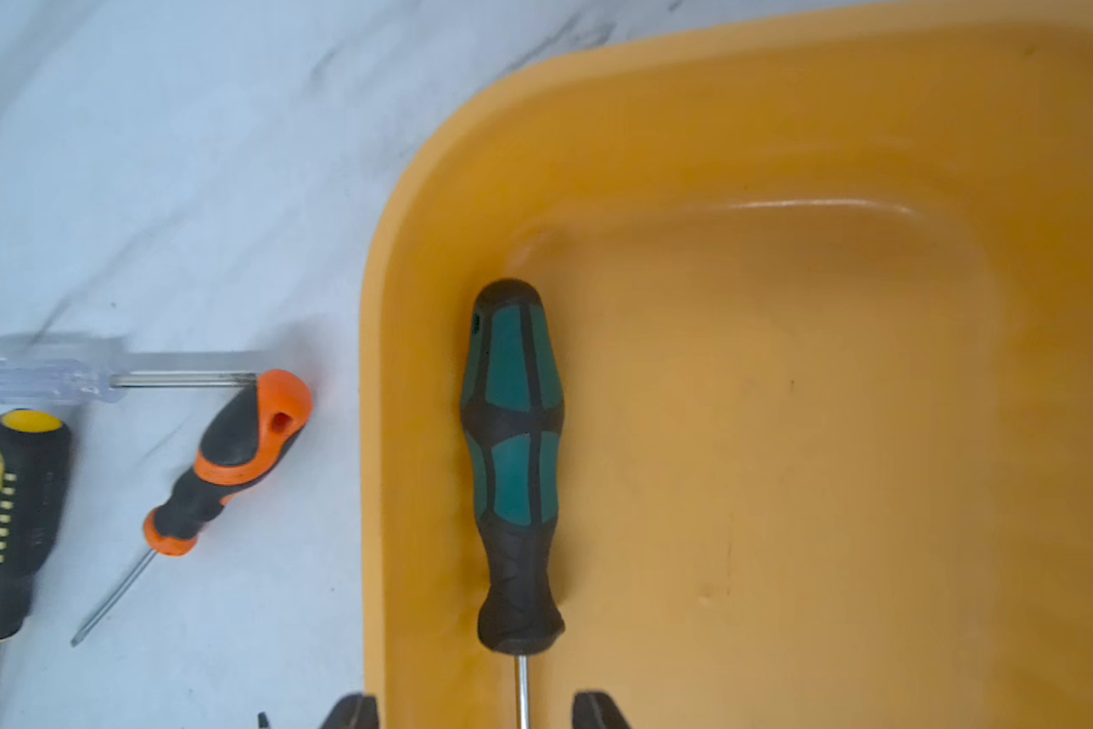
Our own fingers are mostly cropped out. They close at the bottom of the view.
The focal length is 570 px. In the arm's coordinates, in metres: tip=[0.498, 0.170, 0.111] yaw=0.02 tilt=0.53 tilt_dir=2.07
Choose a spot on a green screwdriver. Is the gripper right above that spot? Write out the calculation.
Green screwdriver: pixel (513, 453)
Spot straight below the gripper: (540, 593)
Gap right in the picture ≈ -0.007 m
Gap up in the picture ≈ 0.037 m
Picture right, in the arm's axes = (cos(yaw), sin(yaw)) = (cos(0.02), sin(0.02)) = (1.000, 0.020)
Picture up, in the arm's axes = (-sin(yaw), cos(yaw)) = (-0.020, 1.000)
Move = gap right · picture right + gap up · picture up = -0.007 · (1.000, 0.020) + 0.037 · (-0.020, 1.000) = (-0.008, 0.037) m
Goal = tip + move = (0.498, 0.170) + (-0.008, 0.037) = (0.490, 0.207) m
Length of the move = √((-0.008)² + 0.037²) = 0.038 m
Lined up (within 0.02 m)? 0.038 ≥ 0.02, so no
